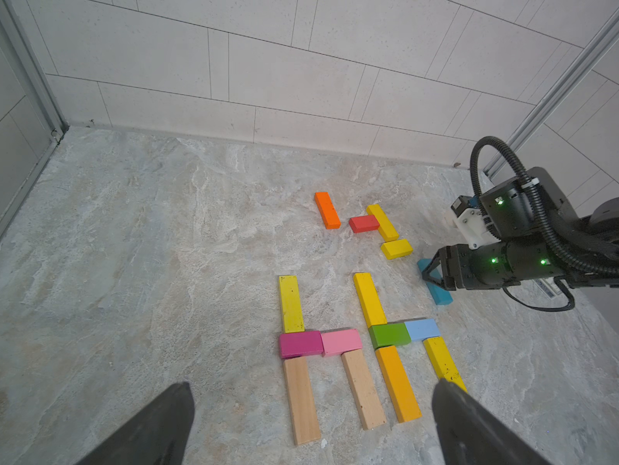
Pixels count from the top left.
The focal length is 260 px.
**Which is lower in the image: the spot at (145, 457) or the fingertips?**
The spot at (145, 457).

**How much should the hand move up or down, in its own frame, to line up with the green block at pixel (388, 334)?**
20.8cm down.

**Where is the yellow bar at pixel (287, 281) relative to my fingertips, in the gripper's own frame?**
4.2cm left, then 14.4cm down, then 27.3cm forward.

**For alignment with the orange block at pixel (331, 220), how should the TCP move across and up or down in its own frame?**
3.3cm right, then 10.4cm down.

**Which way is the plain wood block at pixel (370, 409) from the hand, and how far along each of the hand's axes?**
7.1cm right, then 23.6cm down, then 14.3cm forward.

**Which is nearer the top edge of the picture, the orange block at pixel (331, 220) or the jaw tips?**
The orange block at pixel (331, 220).

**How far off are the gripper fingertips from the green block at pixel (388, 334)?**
Approximately 33.2cm.

